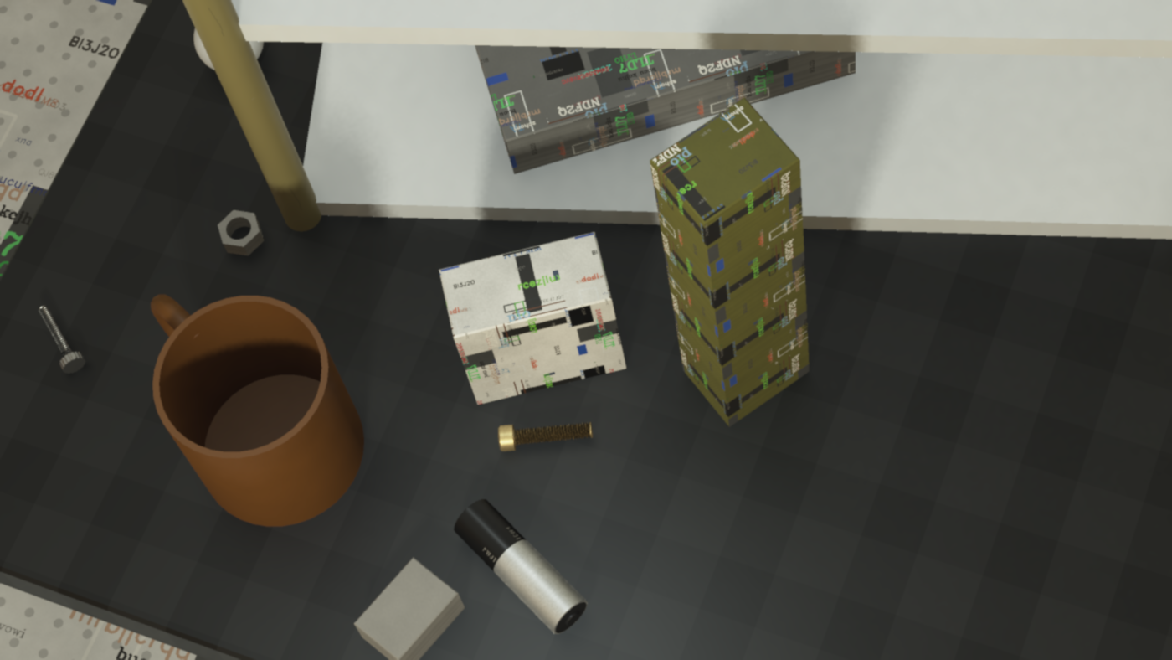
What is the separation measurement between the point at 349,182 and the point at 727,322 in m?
0.25

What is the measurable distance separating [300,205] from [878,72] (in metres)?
0.29

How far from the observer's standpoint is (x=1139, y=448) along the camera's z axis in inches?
42.43

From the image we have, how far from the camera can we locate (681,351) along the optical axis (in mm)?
1095

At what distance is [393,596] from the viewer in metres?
1.06

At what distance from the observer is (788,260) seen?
3.270ft

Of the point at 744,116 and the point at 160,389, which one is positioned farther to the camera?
the point at 160,389

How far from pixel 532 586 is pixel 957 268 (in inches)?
10.25

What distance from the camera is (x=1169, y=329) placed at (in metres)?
1.10

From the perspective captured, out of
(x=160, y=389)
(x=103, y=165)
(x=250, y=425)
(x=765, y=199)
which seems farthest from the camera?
(x=103, y=165)

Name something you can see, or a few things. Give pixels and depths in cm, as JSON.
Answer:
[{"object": "nut", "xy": [235, 224], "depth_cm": 117.4}, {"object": "battery", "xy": [520, 566], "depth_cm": 106.2}]

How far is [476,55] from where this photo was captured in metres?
1.19

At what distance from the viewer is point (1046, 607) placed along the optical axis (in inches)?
41.32

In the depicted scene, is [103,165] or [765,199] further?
[103,165]

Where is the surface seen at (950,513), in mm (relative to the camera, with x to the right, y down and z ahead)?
(168, 84, 1074)

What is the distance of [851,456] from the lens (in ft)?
3.58

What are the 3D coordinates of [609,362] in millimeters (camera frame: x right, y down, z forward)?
(11, 15, 1111)

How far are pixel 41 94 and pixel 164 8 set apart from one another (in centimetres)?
79.4
